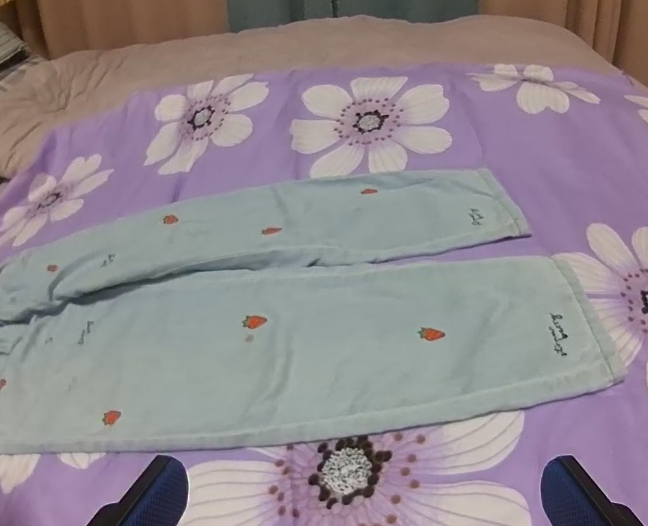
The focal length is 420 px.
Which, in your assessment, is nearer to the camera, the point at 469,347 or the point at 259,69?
the point at 469,347

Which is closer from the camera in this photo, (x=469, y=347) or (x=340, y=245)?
(x=469, y=347)

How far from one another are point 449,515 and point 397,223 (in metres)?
0.295

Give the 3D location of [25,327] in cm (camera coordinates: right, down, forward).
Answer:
(-33.8, 5.4, 38.4)

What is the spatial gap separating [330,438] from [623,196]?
0.459 metres

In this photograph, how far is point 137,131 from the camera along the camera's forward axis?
0.693m

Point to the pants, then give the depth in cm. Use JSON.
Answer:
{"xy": [259, 334], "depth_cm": 32.8}

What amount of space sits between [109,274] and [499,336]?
360mm

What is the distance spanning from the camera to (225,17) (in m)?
1.240

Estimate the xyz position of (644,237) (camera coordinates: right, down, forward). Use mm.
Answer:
(354, -46, 374)

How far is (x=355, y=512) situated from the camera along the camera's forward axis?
208mm

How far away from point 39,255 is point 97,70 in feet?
2.918

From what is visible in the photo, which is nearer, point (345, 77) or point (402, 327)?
point (402, 327)

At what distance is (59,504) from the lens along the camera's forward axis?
0.222 metres

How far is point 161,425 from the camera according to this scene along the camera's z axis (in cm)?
27.0

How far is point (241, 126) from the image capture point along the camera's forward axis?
24.57 inches

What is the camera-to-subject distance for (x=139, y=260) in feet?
1.280

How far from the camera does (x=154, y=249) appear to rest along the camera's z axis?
1.334ft
